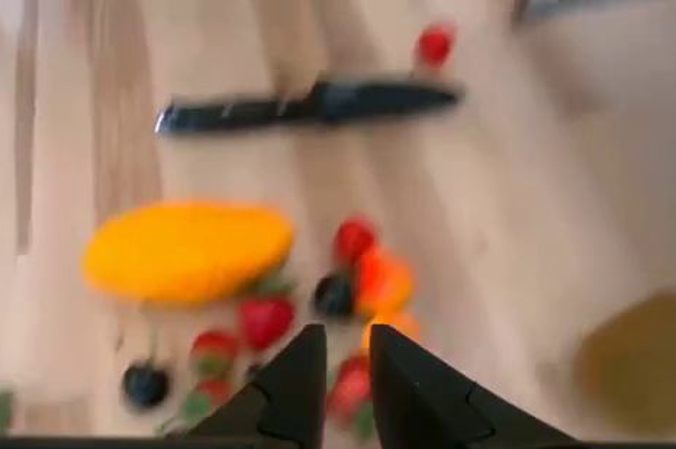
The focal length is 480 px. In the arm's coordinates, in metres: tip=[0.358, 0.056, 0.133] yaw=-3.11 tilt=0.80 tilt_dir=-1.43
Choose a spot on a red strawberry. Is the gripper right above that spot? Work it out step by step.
Red strawberry: at (266, 313)
Going straight down, the gripper lands at: (354, 414)
Offset right in the image ~ -0.042 m
Offset up in the image ~ 0.049 m
Image right, in the arm's axes = (cos(yaw), sin(yaw)) = (cos(-3.11), sin(-3.11)) = (-1.000, -0.032)
Image up, in the arm's axes = (-sin(yaw), cos(yaw)) = (0.032, -1.000)
Move = offset right * image right + offset up * image up = -0.042 * (-1.000, -0.032) + 0.049 * (0.032, -1.000) = (0.044, -0.048) m
Goal = tip + move = (0.358, 0.056) + (0.044, -0.048) = (0.402, 0.008) m
Length of the move = sqrt(0.044**2 + (-0.048)**2) = 0.065 m
Lined up (within 0.02 m)? 0.065 >= 0.02, so no
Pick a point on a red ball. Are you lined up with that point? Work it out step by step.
Red ball: at (437, 38)
Going straight down, the gripper lands at: (354, 414)
Offset right in the image ~ 0.066 m
Offset up in the image ~ 0.244 m
Image right, in the arm's axes = (cos(yaw), sin(yaw)) = (cos(-3.11), sin(-3.11)) = (-1.000, -0.032)
Image up, in the arm's axes = (-sin(yaw), cos(yaw)) = (0.032, -1.000)
Move = offset right * image right + offset up * image up = 0.066 * (-1.000, -0.032) + 0.244 * (0.032, -1.000) = (-0.058, -0.246) m
Goal = tip + move = (0.358, 0.056) + (-0.058, -0.246) = (0.300, -0.190) m
Length of the move = sqrt((-0.058)**2 + (-0.246)**2) = 0.253 m
Lined up (within 0.02 m)? 0.253 >= 0.02, so no
